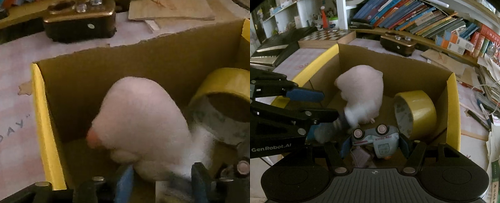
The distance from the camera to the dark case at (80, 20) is 435 millimeters.
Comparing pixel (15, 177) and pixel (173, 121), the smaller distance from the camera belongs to pixel (173, 121).
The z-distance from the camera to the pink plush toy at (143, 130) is 207 millimeters.
